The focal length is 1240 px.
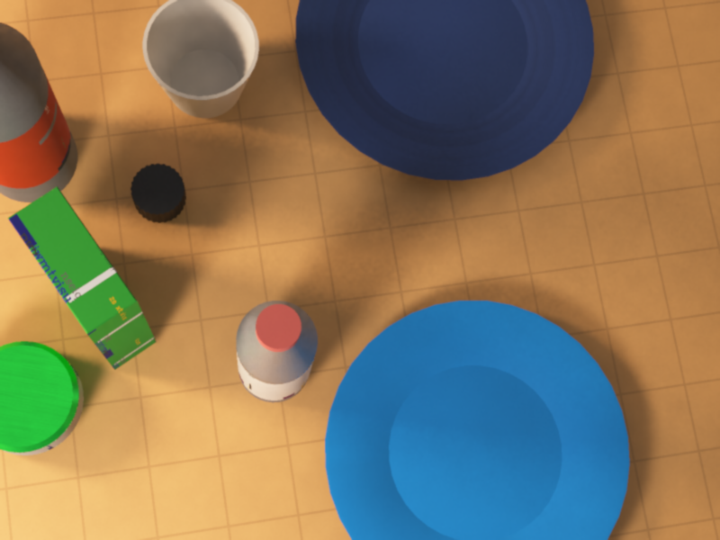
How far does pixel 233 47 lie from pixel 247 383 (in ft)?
0.929

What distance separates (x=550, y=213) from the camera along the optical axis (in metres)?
1.041

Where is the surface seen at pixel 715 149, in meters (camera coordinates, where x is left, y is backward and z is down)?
(-0.305, -1.066, -0.103)

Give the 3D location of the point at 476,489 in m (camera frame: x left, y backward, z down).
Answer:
(-0.092, -0.980, 0.173)

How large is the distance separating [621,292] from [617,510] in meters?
0.181

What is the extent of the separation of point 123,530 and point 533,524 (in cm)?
32.0

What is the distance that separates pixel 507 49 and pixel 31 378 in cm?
48.1

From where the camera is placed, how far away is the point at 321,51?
1.041 metres

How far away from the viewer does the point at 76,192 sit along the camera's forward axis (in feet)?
3.317

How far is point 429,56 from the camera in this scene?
1.059 m

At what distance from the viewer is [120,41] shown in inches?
41.05

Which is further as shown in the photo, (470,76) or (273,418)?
(470,76)

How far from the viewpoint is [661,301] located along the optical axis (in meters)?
1.032

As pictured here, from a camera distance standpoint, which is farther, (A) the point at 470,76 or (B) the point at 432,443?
(A) the point at 470,76

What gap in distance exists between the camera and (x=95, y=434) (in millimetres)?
969

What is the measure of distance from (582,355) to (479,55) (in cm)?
27.2

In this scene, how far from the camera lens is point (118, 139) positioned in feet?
3.358

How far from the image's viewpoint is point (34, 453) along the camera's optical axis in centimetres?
94.8

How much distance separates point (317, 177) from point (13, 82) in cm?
29.4

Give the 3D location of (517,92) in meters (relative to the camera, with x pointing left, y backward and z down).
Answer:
(-0.134, -1.057, -0.152)
